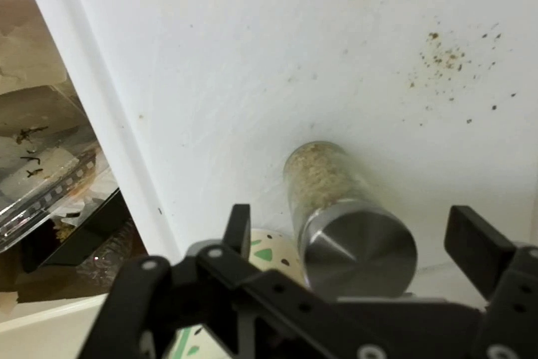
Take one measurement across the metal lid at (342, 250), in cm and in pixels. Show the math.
Real span: about 4.4 cm
Edge pixels: (301, 253), (415, 246)
Span in the image = sqrt((415 - 301)^2 + (253 - 246)^2) = 114 px
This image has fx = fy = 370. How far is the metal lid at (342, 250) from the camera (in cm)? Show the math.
Depth = focal length * real span / span in the image = 370 * 4.4 / 114 = 14.3 cm
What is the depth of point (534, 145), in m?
0.233
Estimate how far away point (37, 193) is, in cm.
42.8
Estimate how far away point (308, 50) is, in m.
0.197
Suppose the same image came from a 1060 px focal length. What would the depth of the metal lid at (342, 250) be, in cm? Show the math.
Depth = focal length * real span / span in the image = 1060 * 4.4 / 114 = 40.9 cm
